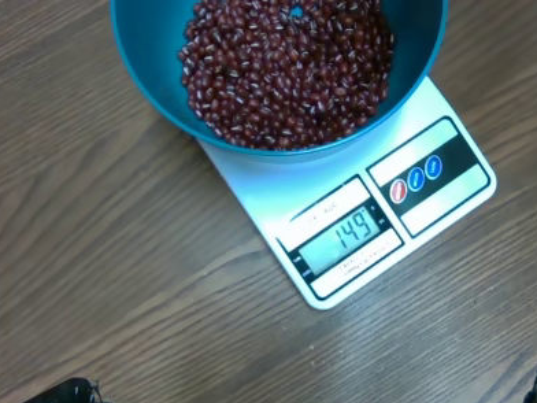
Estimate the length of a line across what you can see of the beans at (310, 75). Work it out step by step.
Physical size ≈ 12.4 cm
Endpoints: (182, 75), (388, 75)
Apparent size = 388 - 182 = 206 px
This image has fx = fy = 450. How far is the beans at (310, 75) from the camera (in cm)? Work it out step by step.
Depth = focal length × physical size / apparent size = 450 × 12.4 / 206 = 27.1 cm
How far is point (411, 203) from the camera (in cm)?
29.3
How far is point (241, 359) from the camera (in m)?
0.296
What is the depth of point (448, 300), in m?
0.303
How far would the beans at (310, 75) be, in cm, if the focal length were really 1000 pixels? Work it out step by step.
Depth = focal length × physical size / apparent size = 1000 × 12.4 / 206 = 60.2 cm
